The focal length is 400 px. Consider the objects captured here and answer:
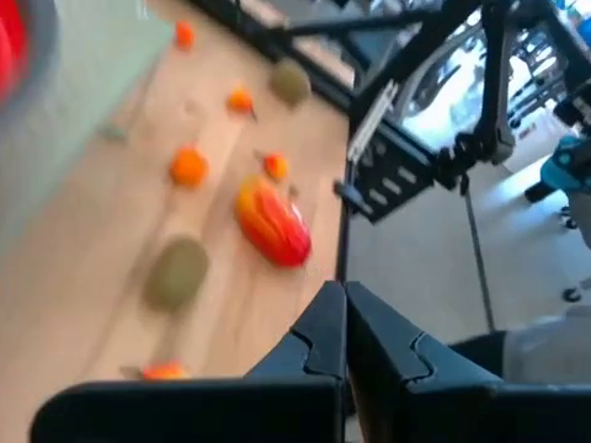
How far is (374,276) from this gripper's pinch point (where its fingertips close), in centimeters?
184.8

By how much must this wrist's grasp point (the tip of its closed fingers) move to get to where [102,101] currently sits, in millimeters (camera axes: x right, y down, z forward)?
(-137, -98, 151)

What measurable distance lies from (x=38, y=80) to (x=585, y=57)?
2.481 ft

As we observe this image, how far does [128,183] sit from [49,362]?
0.188m

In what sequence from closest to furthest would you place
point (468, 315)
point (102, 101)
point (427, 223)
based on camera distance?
point (102, 101), point (468, 315), point (427, 223)

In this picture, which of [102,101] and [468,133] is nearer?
[102,101]

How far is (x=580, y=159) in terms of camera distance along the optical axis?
583 millimetres

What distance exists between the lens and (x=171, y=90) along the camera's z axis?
20.68 inches

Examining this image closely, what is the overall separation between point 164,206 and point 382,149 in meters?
0.507

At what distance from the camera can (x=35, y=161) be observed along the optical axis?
0.214 meters

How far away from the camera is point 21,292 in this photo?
316 mm

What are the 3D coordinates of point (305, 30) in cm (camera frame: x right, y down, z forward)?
(1.8, -32.0, 66.7)

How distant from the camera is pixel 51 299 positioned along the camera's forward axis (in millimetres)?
325

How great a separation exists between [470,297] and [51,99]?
95.98 inches

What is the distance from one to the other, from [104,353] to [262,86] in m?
0.473

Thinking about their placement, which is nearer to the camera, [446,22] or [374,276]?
[446,22]

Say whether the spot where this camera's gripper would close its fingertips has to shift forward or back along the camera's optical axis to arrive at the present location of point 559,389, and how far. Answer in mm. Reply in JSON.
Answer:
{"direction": "back", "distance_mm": 75}

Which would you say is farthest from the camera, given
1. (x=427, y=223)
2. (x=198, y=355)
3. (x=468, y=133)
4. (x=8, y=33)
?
(x=427, y=223)

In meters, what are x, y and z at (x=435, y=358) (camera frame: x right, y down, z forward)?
(0.023, 0.022, 0.064)

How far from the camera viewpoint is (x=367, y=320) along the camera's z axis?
0.080 meters

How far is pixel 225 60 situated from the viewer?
627mm

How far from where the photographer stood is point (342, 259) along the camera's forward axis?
1.826 feet

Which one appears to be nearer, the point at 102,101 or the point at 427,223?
the point at 102,101

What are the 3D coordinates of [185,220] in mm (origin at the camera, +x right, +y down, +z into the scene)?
(-120, -1, 438)

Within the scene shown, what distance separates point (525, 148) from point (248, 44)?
365.4 cm

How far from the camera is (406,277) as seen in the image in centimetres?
205.0

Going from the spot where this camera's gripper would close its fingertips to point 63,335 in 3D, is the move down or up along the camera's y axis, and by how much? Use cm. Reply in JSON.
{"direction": "down", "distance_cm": 7.1}
